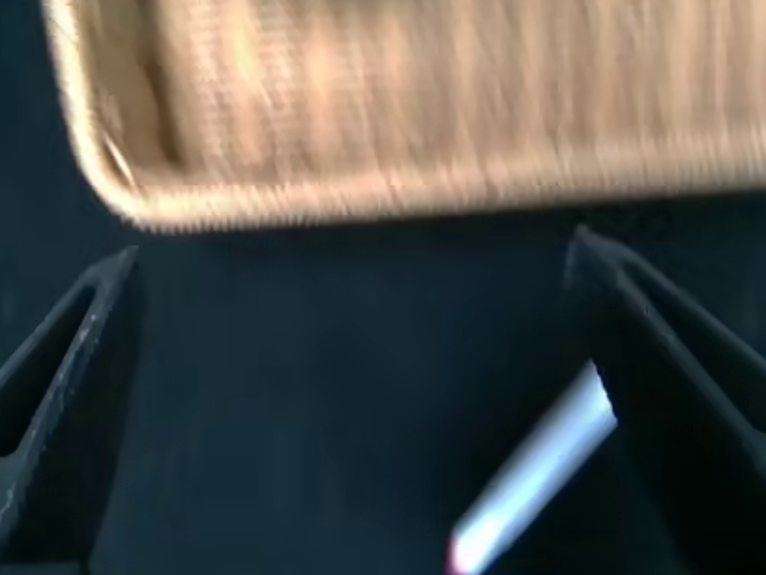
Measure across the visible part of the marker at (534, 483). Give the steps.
Physical span: about 2.8 cm
Endpoints: (507, 461), (552, 498)
Span in the image = sqrt((552 - 507)^2 + (498 - 461)^2) = 58 px
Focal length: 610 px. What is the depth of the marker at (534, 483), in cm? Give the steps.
Distance from the camera = focal length * physical span / span in the image = 610 * 2.8 / 58 = 29.4 cm
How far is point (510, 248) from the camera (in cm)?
26.5
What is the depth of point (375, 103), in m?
0.250
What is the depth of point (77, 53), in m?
0.195
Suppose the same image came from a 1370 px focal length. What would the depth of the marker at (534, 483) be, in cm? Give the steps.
Distance from the camera = focal length * physical span / span in the image = 1370 * 2.8 / 58 = 66.1 cm
